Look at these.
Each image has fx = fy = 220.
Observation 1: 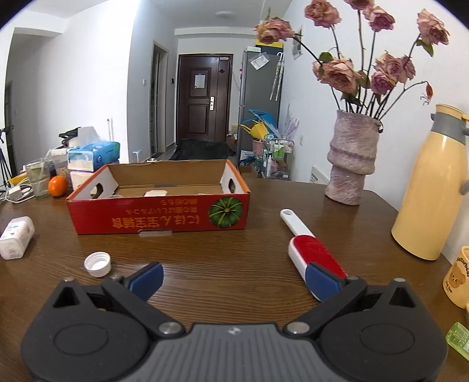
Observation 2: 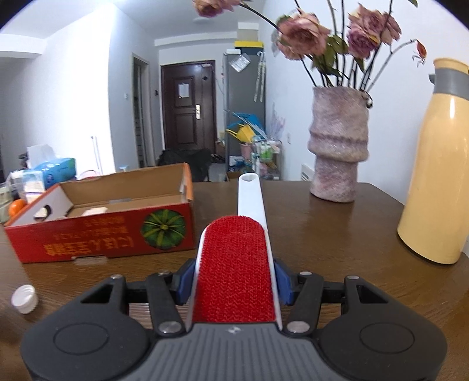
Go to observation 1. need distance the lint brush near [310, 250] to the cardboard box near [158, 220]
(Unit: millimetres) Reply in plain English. The distance of the lint brush near [310, 250] from the cardboard box near [158, 220] is about 247 millimeters.
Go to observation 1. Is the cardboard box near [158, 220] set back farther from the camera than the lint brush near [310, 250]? yep
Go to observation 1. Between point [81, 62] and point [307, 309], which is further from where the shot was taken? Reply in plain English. From the camera's viewpoint, the farther of point [307, 309] and point [81, 62] is point [81, 62].
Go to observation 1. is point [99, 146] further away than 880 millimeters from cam nope
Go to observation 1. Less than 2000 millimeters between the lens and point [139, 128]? nope
